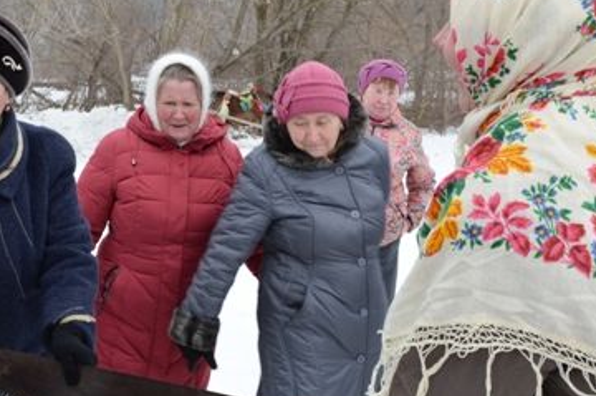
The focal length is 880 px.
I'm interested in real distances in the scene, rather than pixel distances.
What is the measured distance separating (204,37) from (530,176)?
16.4m

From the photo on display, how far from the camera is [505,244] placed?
1.52m

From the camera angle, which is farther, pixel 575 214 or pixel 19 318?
pixel 19 318

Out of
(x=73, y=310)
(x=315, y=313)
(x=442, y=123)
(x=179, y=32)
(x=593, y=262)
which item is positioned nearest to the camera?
(x=593, y=262)

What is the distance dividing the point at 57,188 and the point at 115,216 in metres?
0.80

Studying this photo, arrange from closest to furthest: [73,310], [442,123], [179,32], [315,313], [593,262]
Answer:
1. [593,262]
2. [73,310]
3. [315,313]
4. [179,32]
5. [442,123]

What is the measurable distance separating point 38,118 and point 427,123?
9.53m

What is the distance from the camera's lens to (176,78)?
3.52 meters

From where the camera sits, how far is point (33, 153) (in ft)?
8.92

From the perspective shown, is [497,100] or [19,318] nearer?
[497,100]

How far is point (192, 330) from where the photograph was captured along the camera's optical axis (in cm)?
329

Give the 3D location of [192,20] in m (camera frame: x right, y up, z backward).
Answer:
(-2.03, 3.41, -16.92)

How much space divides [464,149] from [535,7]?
0.30 m

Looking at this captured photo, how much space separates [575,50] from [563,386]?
595 millimetres

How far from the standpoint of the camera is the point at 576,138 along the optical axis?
159cm

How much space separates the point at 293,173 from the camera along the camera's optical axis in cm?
348

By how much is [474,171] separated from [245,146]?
14972 mm

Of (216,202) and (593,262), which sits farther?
(216,202)

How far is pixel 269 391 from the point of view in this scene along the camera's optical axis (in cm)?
346

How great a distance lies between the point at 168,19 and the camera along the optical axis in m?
16.4

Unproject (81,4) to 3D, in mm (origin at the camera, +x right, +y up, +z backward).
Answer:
(-4117, 3705, -16536)

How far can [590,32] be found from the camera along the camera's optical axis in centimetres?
165

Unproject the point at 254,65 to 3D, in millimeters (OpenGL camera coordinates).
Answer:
(-953, 2817, -18886)
